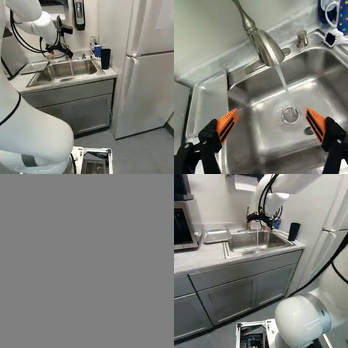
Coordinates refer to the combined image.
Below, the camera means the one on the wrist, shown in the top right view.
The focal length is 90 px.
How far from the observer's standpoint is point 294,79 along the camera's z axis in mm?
520

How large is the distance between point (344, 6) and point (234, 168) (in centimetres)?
68.2

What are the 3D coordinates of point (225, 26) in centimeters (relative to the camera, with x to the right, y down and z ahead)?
(-15.2, -26.6, 40.4)

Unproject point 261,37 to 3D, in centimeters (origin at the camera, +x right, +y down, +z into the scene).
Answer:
(0.1, -11.9, 21.3)

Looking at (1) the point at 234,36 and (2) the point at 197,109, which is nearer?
(1) the point at 234,36

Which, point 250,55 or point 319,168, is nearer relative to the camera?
point 319,168

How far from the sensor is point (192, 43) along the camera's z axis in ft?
1.427

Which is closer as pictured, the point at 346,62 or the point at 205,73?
the point at 346,62

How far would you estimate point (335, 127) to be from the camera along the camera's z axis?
4.01 inches

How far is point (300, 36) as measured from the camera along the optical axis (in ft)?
1.237

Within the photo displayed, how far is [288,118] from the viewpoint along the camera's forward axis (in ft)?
1.600

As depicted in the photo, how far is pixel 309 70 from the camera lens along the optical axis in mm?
474

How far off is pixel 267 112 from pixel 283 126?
0.129 meters

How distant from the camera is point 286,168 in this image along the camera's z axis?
325 mm

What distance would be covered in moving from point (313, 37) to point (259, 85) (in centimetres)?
37.4

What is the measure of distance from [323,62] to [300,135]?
383mm

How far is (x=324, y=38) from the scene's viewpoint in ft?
1.153
